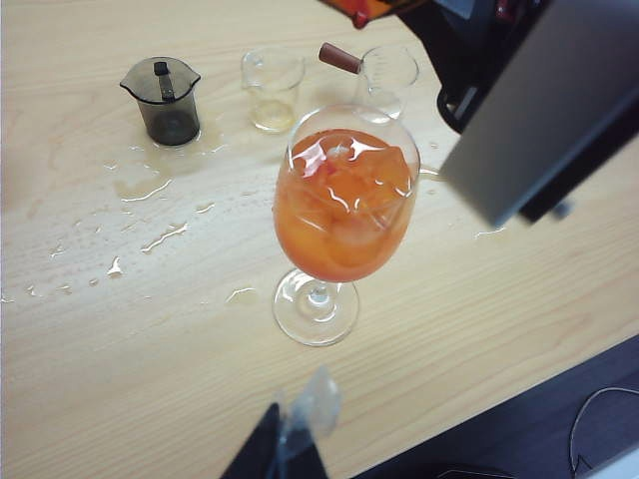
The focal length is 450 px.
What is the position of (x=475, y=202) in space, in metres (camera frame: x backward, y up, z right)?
(-0.115, 0.010, 0.038)

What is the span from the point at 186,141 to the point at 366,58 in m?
0.24

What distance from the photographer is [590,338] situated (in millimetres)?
398

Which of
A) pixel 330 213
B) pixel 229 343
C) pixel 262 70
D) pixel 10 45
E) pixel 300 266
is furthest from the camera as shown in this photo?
pixel 10 45

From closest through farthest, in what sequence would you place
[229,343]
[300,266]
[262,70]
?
[300,266] < [229,343] < [262,70]

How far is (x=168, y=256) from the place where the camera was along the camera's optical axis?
15.48 inches

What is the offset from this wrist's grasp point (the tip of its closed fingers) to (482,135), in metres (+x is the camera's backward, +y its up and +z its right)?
(-0.004, 0.061, 0.043)

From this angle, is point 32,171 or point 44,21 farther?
point 44,21

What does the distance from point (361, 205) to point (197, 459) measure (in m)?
0.23

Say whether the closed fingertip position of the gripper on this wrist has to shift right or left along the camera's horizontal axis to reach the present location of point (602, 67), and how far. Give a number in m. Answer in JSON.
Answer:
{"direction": "right", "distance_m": 0.054}

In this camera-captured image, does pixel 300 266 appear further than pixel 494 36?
Yes

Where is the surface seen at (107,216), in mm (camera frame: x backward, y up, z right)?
(-405, 22, -196)

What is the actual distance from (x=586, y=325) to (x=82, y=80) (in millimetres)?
548

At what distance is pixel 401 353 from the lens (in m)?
0.38

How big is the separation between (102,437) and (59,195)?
0.22 m

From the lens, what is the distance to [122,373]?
0.34 m

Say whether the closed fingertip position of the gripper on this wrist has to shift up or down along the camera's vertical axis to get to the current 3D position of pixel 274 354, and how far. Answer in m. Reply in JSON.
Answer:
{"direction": "down", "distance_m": 0.054}

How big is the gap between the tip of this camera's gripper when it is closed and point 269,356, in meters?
0.28

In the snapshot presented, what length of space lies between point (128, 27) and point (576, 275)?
54.6cm

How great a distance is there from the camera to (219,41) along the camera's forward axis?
1.726ft

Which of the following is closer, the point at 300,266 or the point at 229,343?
the point at 300,266

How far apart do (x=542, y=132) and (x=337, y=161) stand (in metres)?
0.15

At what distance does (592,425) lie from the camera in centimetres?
112.9

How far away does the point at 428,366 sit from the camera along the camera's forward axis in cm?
37.2

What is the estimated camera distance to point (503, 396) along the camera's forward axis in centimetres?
36.6

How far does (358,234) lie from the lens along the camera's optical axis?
221mm

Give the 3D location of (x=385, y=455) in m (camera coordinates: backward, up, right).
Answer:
(-0.337, -0.159, 0.043)
